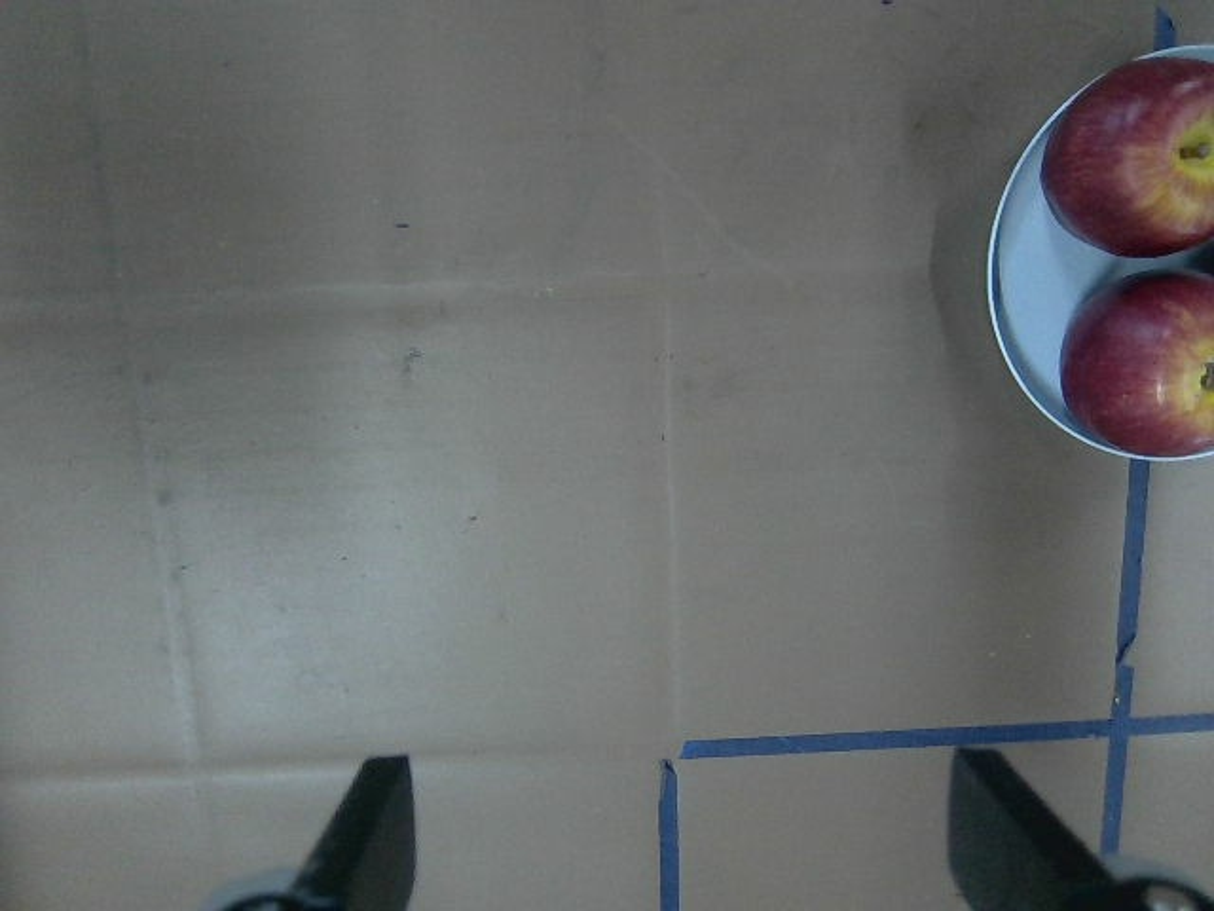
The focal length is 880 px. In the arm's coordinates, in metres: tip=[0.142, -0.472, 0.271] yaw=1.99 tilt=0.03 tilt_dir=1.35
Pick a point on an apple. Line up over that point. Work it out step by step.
Apple: pixel (1127, 160)
Spot straight below the gripper: (628, 511)
Gap right in the image: about 0.191 m
Gap up in the image: about 0.145 m
Image right, in the arm's axes = (cos(yaw), sin(yaw)) = (cos(1.99), sin(1.99)) = (-0.407, 0.913)
Image up, in the arm's axes = (-sin(yaw), cos(yaw)) = (-0.913, -0.407)
Move = gap right * image right + gap up * image up = 0.191 * (-0.407, 0.913) + 0.145 * (-0.913, -0.407) = (-0.210, 0.115) m
Target = tip + move = (0.142, -0.472) + (-0.210, 0.115) = (-0.068, -0.357) m
Length of the move = sqrt((-0.210)^2 + 0.115^2) = 0.239 m
Lined up already (within 0.02 m)? 0.239 >= 0.02, so no
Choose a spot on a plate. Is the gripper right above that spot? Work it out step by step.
Plate: pixel (1044, 270)
Spot straight below the gripper: (628, 511)
Gap right in the image: about 0.193 m
Gap up in the image: about 0.109 m
Image right, in the arm's axes = (cos(yaw), sin(yaw)) = (cos(1.99), sin(1.99)) = (-0.407, 0.913)
Image up, in the arm's axes = (-sin(yaw), cos(yaw)) = (-0.913, -0.407)
Move = gap right * image right + gap up * image up = 0.193 * (-0.407, 0.913) + 0.109 * (-0.913, -0.407) = (-0.178, 0.132) m
Target = tip + move = (0.142, -0.472) + (-0.178, 0.132) = (-0.036, -0.340) m
Length of the move = sqrt((-0.178)^2 + 0.132^2) = 0.222 m
Lined up (within 0.02 m)? 0.222 >= 0.02, so no
